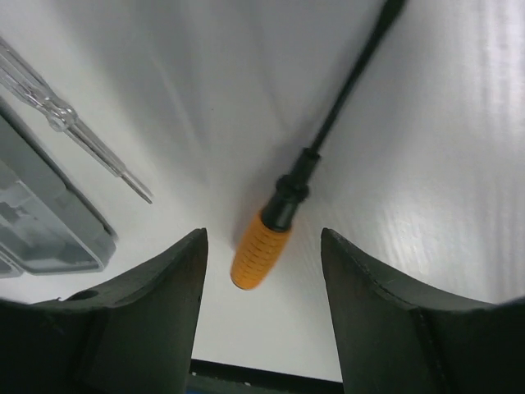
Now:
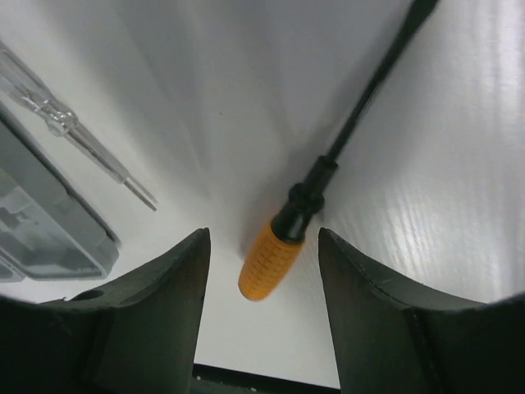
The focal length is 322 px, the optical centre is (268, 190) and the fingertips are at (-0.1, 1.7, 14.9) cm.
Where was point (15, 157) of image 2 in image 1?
[16, 151]
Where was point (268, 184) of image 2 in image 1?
[258, 176]
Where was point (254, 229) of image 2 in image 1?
[245, 220]
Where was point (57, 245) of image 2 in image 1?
[56, 240]
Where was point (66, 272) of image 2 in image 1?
[65, 265]
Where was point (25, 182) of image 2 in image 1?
[26, 176]
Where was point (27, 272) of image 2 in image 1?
[26, 267]
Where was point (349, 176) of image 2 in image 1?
[333, 168]
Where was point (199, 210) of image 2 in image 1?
[196, 199]
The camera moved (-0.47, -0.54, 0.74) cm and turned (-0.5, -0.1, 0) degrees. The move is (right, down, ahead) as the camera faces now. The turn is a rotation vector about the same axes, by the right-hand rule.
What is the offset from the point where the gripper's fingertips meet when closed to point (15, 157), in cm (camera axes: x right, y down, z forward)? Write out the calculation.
Same point in image 1: (16, 151)
Lens distortion: small
Corrected for the turn = (16, 151) rotated by (0.5, 0.1, 0) degrees = (17, 148)
Shift in y = 148 − 157 = -9 px, too small to triangulate
Depth by eye ≈ 17.4 cm
Right of the camera ≈ -14.1 cm
Down from the camera ≈ -1.8 cm
Offset = (right, down, depth) − fingertips = (-14.1, -1.8, 17.4) − (-0.1, 1.7, 14.9) = (-14.0, -3.5, 2.5) cm
Between the fingers? no
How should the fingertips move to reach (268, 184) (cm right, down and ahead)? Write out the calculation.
Same point in image 1: (258, 176)
Lens distortion: small
Corrected for the turn = (258, 176) rotated by (0.5, 0.1, 0) degrees = (259, 173)
Shift in y = 173 − 184 = -11 px
Pixels from centre = 173 − 190 = -17 px
Depth = (focal length × move down − pixels from centre × move ahead) / shift = (322 × (-0.54) − (-17) × 0.74) / (-11) = (-173.88 − (-12.58)) / (-11) = -161.3 / (-11) = 14.7 cm
Right of the camera = (x − centre x) × depth / focal length = (268 − 268) × 14.7 / 322 = 0.0 cm
Down from the camera = (y − centre y) × depth / focal length = (184 − 190) × 14.7 / 322 = -0.3 cm
Offset = (right, down, depth) − fingertips = (0.0, -0.3, 14.7) − (-0.1, 1.7, 14.9) = (0.1, -2.0, -0.2) cm
Between the fingers? maybe
